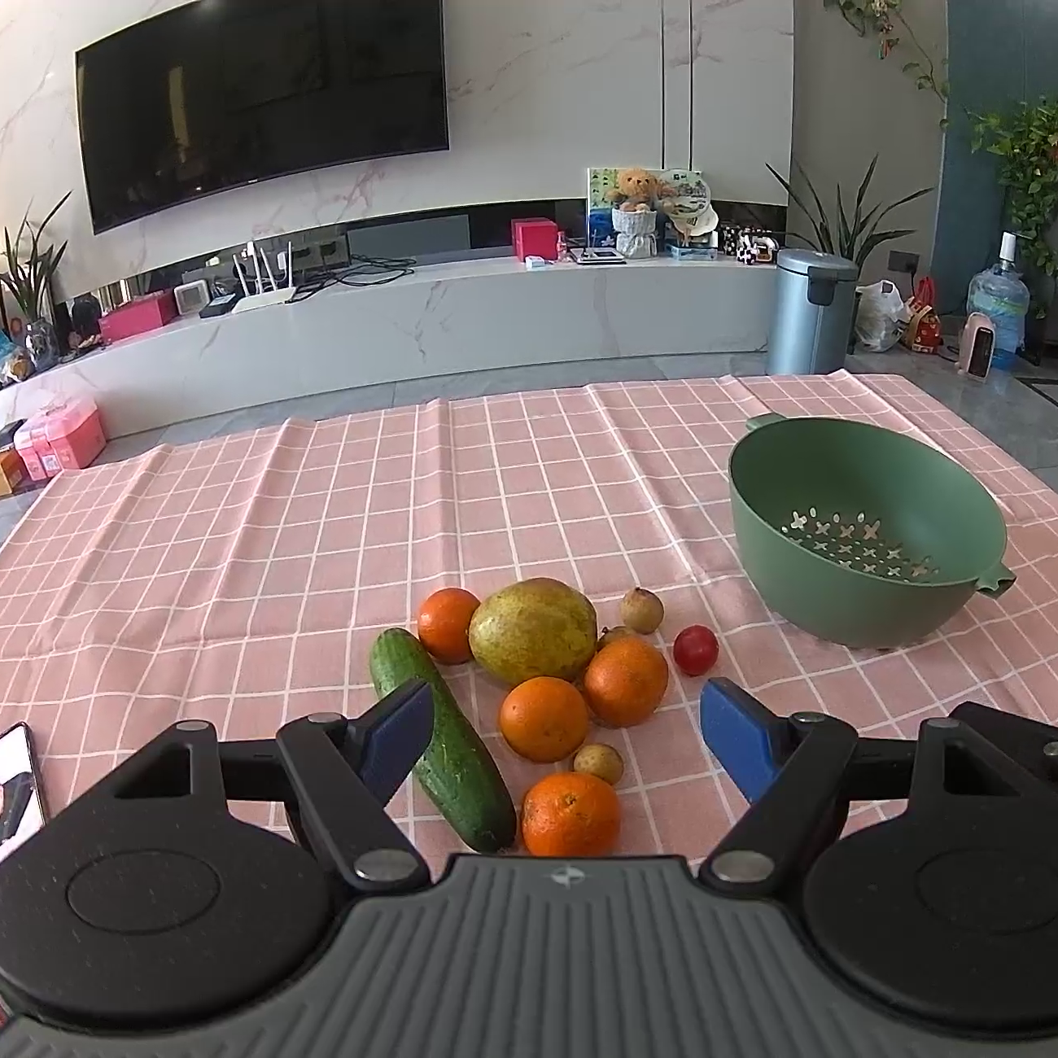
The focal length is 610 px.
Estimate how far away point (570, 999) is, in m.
0.044
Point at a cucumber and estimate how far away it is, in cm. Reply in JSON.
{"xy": [457, 773], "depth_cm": 25.8}
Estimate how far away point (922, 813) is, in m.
0.063
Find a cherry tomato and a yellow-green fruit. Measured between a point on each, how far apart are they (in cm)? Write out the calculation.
Cherry tomato: pixel (697, 644), depth ≈ 33.6 cm
Yellow-green fruit: pixel (530, 630), depth ≈ 30.1 cm
Offset across the image ≈ 9.3 cm
Depth offset = 33.6 - 30.1 = 3.5 cm
Straight-line distance = sqrt(offset across the image^2 + depth offset^2) = sqrt(9.3^2 + 3.5^2) = 9.9 cm
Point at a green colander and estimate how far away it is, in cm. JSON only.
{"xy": [864, 534], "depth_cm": 44.1}
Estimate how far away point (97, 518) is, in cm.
49.6
